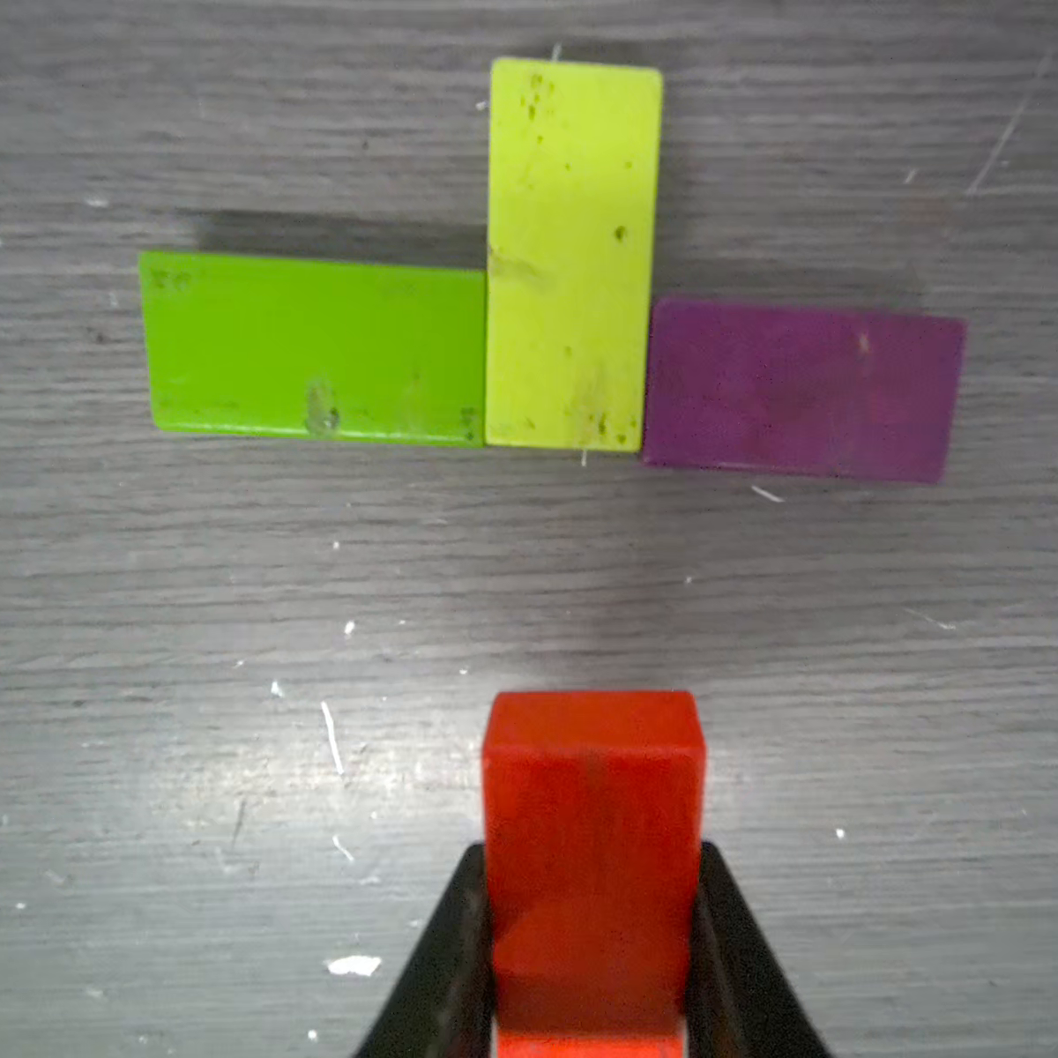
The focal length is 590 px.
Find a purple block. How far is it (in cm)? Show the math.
Position in the image: (790, 391)
Edge pixels: (647, 380), (954, 402)
Size in the image = √((954 − 647)² + (402 − 380)²) = 308 px
Physical size ≈ 5.6 cm
Depth = focal length × physical size ÷ size in the image = 590 × 5.6 ÷ 308 = 10.7 cm
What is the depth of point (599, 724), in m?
0.076
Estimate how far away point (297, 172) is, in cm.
10.8
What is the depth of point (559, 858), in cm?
7.5
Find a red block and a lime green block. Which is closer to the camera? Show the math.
Red block: pixel (590, 758), depth ≈ 7.1 cm
Lime green block: pixel (285, 346), depth ≈ 10.3 cm
Comparison: 7.1 < 10.3
Closer: red block
